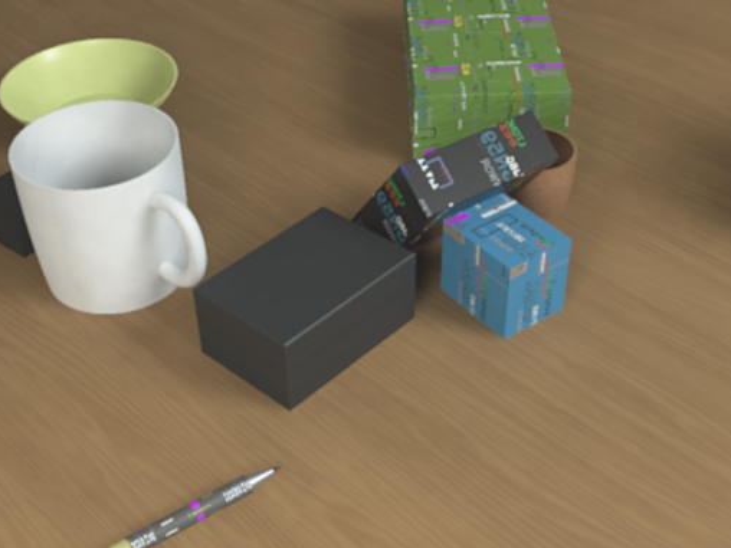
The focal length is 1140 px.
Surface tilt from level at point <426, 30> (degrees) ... 0°
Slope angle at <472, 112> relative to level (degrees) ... 90°
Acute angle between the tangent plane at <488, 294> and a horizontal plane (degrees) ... 90°
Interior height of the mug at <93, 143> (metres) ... 0.087 m
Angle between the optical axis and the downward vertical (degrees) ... 52°
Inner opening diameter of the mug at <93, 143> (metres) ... 0.094 m
